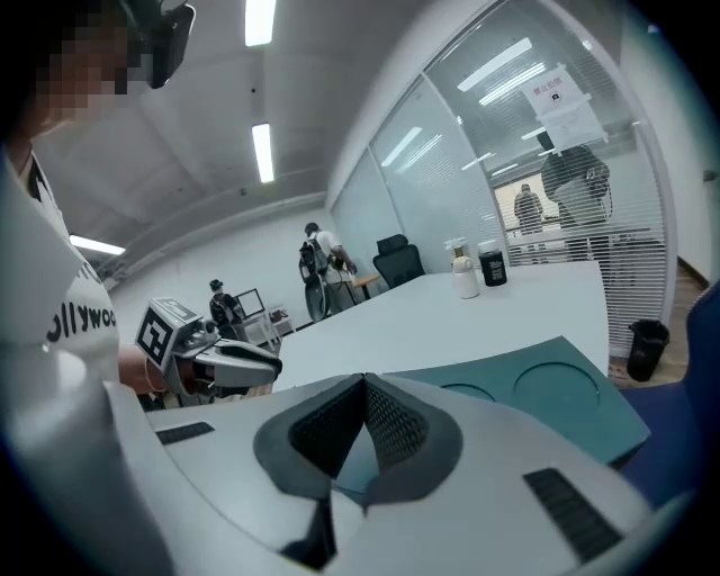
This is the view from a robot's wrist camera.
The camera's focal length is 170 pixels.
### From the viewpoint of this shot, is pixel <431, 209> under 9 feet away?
yes

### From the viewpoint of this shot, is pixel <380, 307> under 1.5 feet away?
no

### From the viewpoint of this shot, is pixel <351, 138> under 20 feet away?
yes

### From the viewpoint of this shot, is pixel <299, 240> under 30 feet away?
yes

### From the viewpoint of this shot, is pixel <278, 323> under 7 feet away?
no

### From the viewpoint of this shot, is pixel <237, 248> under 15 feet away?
yes

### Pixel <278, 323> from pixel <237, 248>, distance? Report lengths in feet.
Roughly 6.4 feet.

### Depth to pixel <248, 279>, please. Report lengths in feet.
The depth is 11.1 feet.

